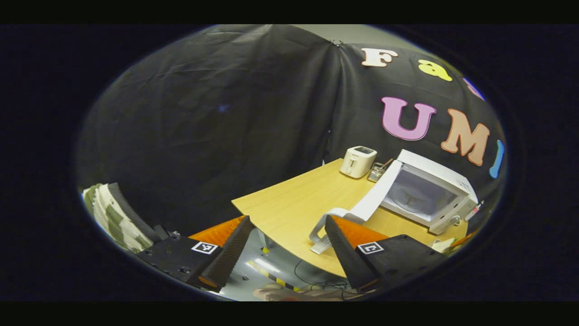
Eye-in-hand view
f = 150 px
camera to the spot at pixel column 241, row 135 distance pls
55.1 centimetres
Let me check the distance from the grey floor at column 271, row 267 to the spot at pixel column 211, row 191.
58.4 centimetres
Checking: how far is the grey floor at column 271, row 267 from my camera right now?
62.0 centimetres
